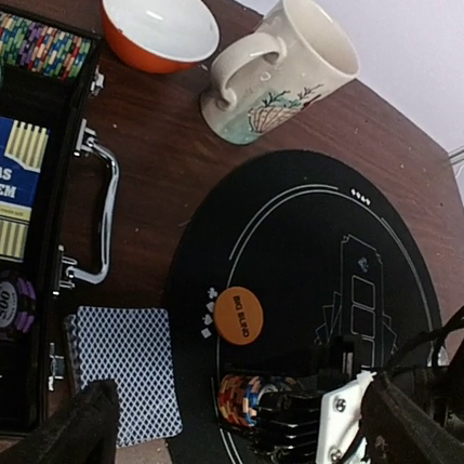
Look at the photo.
Based on the image, should the gripper go left or right to retreat from the orange bowl seen at (160,28)?

right

For a robot that picked up the mug, which way would it carry it to reach the orange bowl seen at (160,28), left or right in the frame?

left

In the photo, which way is away from the mug for the gripper, vertically speaking?

down

Keeping the orange bowl seen at (160,28) where it is, which way must the orange disc marked BIG BLIND be moved to reach it, right or left?

left

Using the orange bowl seen at (160,28) as the origin, is the orange disc marked BIG BLIND up or down along the image's vertical axis?

down

Would the gripper's fingertips be past the orange bowl seen at (160,28) after a 20 centimeters push forward? (Y/N)

N

